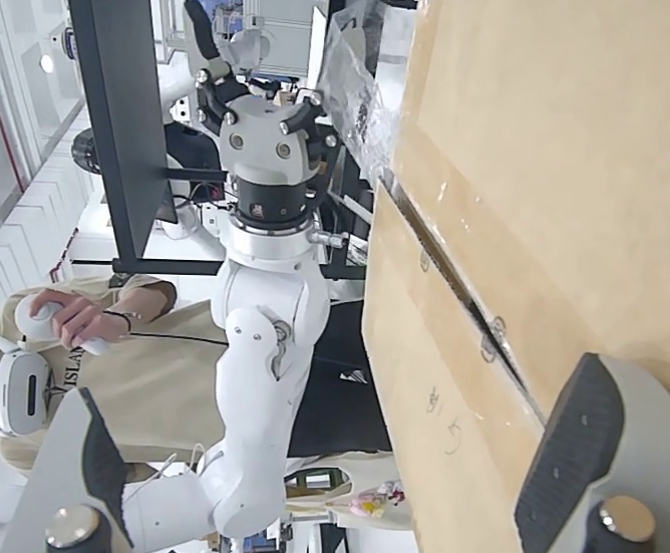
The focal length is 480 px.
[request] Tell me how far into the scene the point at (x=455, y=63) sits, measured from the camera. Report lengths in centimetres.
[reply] around 19.4 centimeters
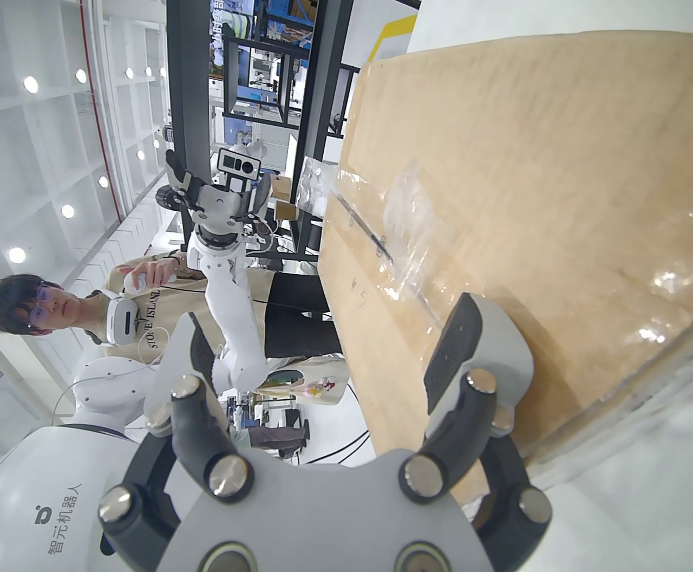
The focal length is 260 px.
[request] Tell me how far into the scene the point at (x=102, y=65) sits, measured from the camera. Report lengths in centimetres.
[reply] around 338.0 centimeters
